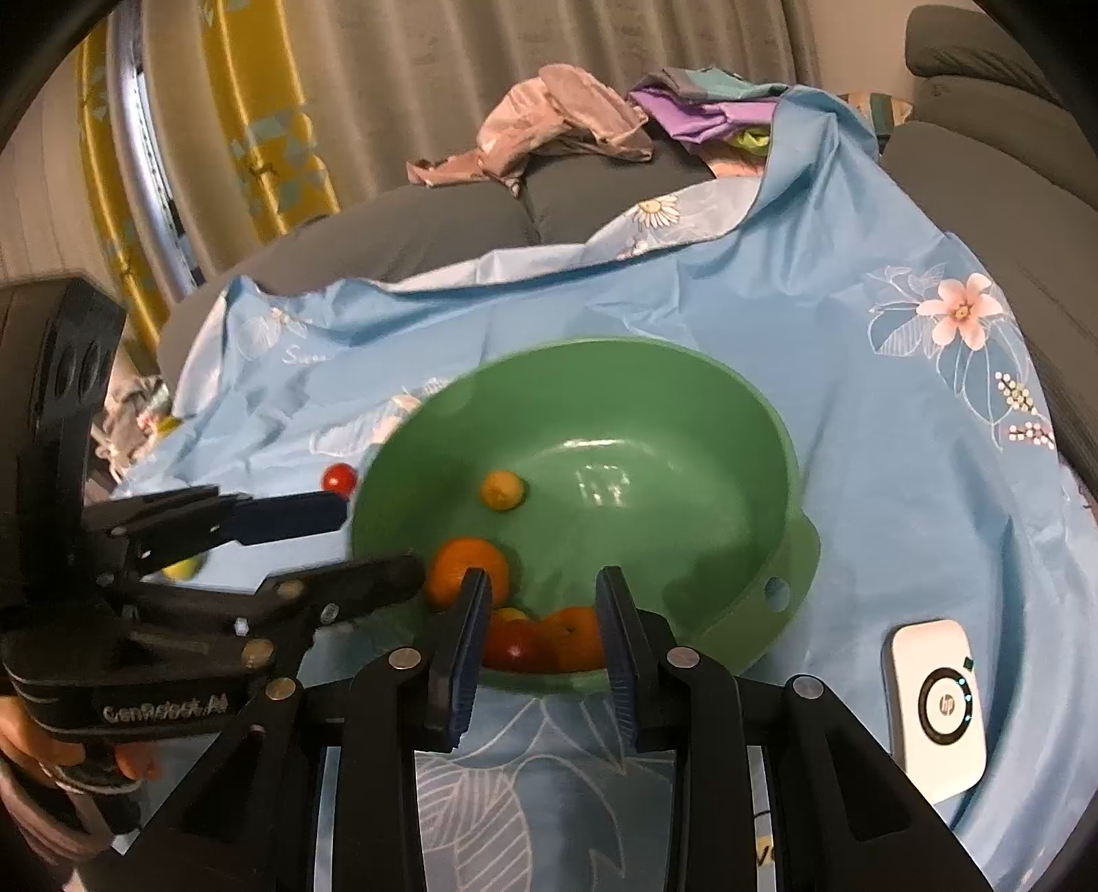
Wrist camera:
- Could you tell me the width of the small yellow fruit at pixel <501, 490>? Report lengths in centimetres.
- Just about 2.7 centimetres.
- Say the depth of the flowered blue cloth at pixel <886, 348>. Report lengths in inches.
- About 12.9 inches from the camera.
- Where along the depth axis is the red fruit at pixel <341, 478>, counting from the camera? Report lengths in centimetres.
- Estimated at 30.6 centimetres.
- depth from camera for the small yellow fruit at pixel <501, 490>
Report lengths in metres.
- Close to 0.260 metres.
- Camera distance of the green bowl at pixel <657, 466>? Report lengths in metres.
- I'd estimate 0.256 metres.
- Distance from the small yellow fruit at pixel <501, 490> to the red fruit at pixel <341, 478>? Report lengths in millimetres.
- ~142 millimetres
